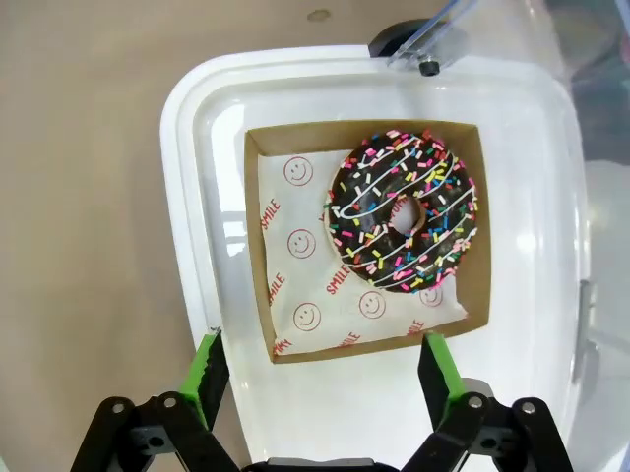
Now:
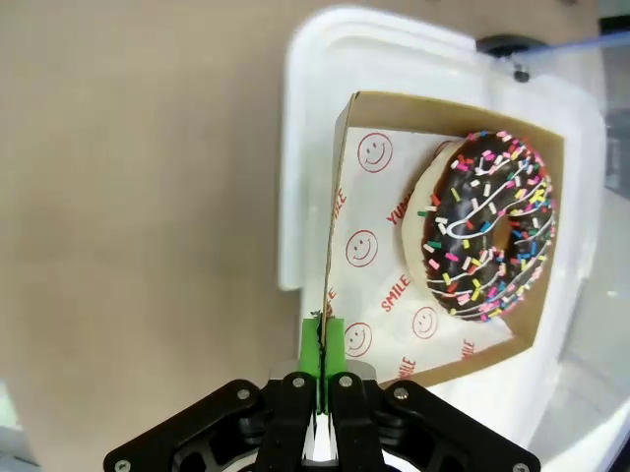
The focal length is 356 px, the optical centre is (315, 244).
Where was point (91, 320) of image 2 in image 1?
[63, 405]
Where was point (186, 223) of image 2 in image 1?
[118, 309]
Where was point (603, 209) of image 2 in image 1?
[589, 190]
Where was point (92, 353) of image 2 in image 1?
[72, 435]
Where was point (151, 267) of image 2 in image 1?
[99, 354]
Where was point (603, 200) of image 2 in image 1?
[586, 179]
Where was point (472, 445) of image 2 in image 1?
on the gripper
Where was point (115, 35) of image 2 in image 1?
[28, 144]
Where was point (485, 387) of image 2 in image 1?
hidden
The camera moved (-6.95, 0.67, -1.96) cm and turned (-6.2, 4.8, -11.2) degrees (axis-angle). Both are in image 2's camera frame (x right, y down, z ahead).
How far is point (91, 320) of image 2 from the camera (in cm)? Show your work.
In image 1: (63, 405)
Lens distortion: too large to triangulate
Depth ≈ 22.0 cm
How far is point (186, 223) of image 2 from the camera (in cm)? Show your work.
In image 1: (118, 309)
Lens distortion: too large to triangulate
Depth ≈ 22.1 cm
